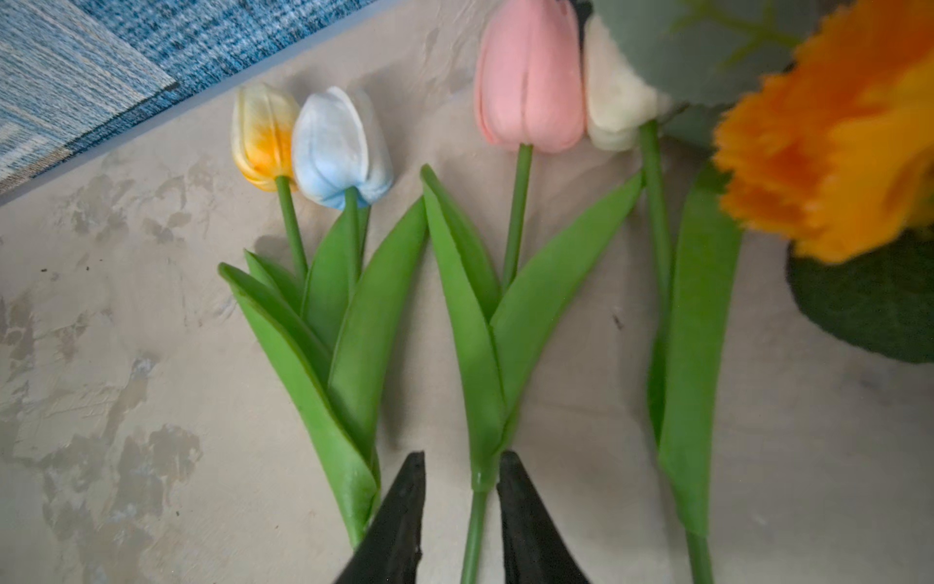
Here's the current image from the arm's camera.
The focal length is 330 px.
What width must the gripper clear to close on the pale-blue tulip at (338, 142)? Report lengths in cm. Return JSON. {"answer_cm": 3.4}
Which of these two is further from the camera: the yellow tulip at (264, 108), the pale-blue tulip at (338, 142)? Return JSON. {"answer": "yellow tulip"}
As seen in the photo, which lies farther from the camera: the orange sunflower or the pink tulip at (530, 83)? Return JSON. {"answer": "pink tulip"}
